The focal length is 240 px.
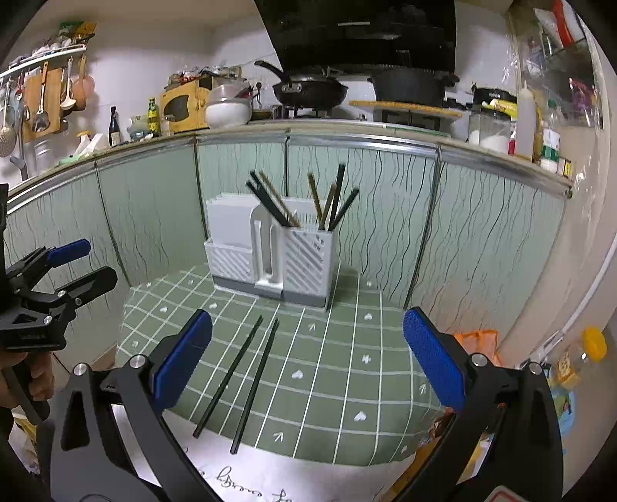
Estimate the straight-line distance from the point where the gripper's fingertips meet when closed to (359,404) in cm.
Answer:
23.4

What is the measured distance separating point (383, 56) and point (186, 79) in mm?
1016

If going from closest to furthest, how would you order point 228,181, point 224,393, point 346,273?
1. point 224,393
2. point 346,273
3. point 228,181

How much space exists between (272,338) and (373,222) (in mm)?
452

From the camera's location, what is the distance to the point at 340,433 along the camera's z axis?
22.7 centimetres

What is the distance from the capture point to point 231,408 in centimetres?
25.2

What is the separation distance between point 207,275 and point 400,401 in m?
0.466

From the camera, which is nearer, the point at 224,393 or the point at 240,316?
the point at 224,393

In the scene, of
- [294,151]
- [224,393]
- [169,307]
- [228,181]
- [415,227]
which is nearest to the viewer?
[224,393]

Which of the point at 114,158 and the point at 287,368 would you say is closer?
the point at 287,368

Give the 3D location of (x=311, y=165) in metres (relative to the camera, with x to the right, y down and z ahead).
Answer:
(0.014, -0.246, 0.684)

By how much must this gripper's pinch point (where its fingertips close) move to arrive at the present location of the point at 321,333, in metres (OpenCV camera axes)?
(0.024, 0.108, 0.253)

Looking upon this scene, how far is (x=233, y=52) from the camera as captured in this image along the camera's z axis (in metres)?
1.140

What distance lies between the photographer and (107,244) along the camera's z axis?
60.8 cm

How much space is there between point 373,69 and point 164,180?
42.11 inches

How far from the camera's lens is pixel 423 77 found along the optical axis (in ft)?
1.911

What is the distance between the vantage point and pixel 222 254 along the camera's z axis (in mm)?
420

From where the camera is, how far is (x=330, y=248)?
362 millimetres

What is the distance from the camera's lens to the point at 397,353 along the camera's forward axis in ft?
1.100

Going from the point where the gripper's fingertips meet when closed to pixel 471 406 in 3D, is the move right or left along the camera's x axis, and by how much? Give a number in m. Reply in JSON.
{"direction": "right", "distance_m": 0.048}

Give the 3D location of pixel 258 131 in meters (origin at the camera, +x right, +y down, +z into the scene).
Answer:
(-0.158, -0.380, 0.709)

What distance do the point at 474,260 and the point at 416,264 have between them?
181mm

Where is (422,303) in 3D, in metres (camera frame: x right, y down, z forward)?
(0.376, 0.181, 0.685)

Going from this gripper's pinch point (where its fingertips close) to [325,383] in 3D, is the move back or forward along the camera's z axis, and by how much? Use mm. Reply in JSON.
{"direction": "forward", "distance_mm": 169}

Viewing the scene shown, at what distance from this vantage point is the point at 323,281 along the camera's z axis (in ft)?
1.294

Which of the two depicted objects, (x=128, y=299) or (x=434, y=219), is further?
(x=434, y=219)

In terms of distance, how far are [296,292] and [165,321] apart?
26.1 cm
